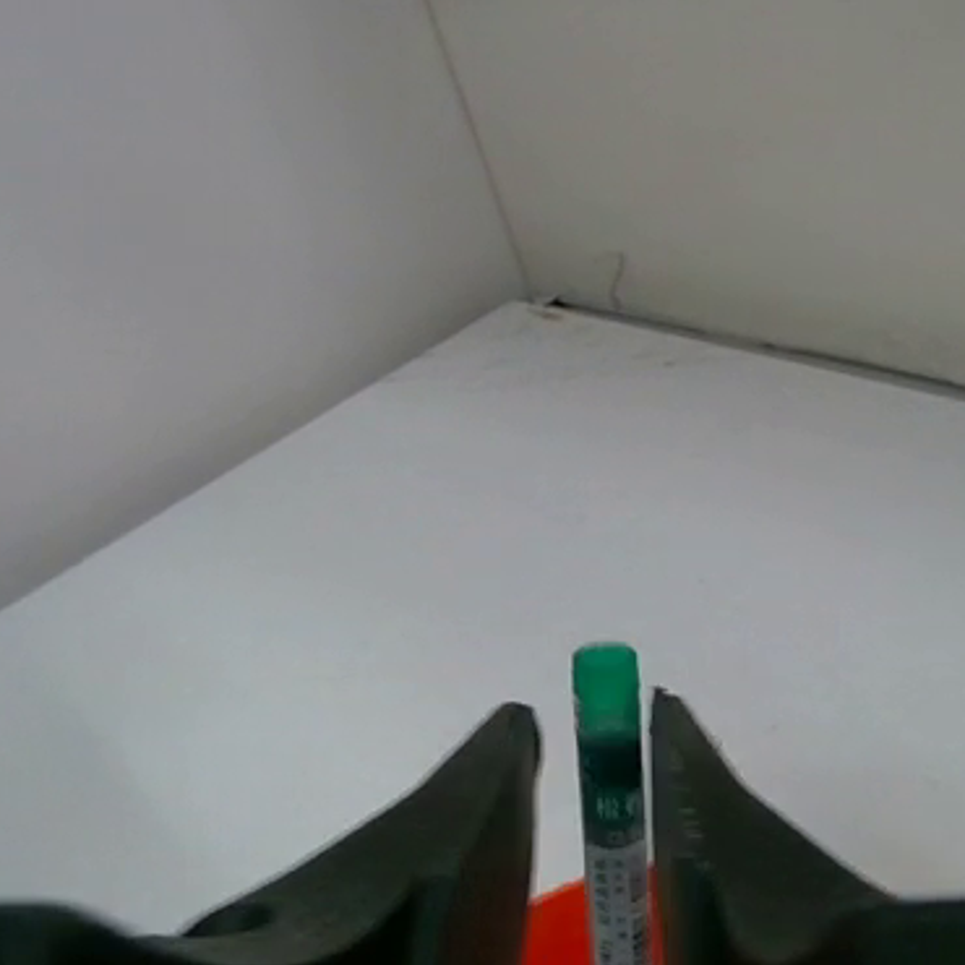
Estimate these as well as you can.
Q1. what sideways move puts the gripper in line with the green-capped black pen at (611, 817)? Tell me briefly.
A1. About 0.3 cm right.

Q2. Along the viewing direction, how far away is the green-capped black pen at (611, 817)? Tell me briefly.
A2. I'd estimate 11.6 cm.

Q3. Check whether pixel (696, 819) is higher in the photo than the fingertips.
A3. No.

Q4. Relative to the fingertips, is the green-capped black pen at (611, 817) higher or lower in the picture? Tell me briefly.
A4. The green-capped black pen at (611, 817) is lower in the picture.

